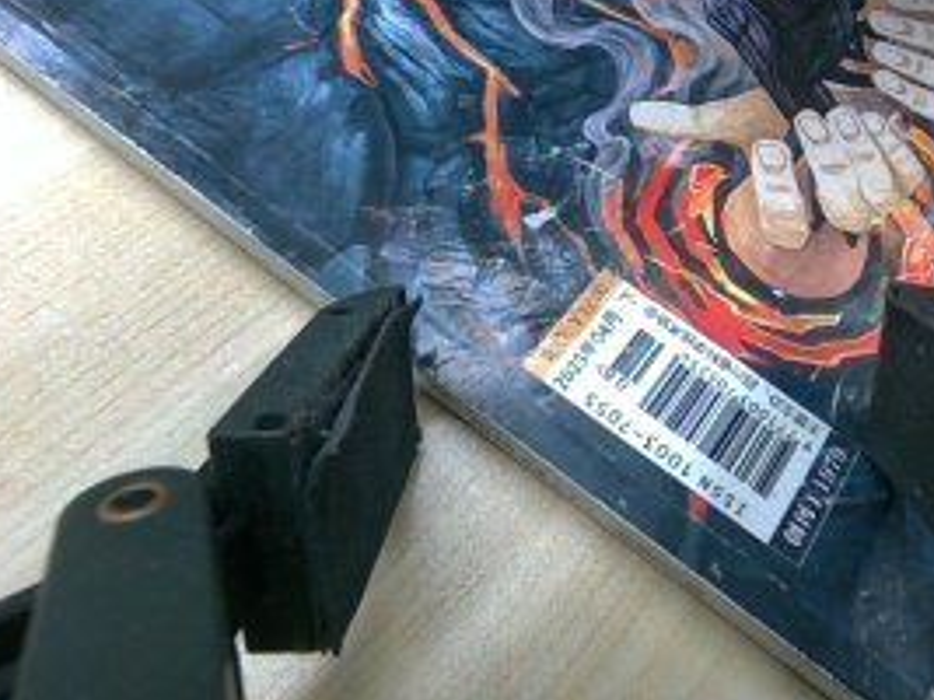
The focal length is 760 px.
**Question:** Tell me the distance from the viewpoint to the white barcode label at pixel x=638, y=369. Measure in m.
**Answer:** About 0.112 m.

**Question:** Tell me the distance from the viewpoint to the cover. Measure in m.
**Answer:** About 0.133 m.

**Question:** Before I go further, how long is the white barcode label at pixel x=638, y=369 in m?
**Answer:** About 0.041 m, I think.

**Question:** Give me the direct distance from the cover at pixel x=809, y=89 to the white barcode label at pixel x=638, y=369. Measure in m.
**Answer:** About 0.060 m apart.

